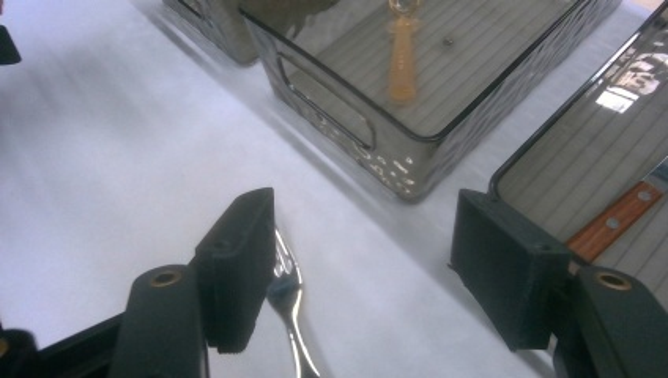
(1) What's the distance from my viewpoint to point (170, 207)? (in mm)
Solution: 242 mm.
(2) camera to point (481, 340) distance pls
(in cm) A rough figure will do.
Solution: 18 cm.
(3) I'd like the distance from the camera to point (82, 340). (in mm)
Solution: 61 mm.
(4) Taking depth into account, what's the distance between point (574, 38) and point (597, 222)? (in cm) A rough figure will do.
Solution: 13 cm.
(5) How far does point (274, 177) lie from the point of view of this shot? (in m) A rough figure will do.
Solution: 0.24 m.
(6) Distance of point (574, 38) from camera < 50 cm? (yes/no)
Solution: Yes.
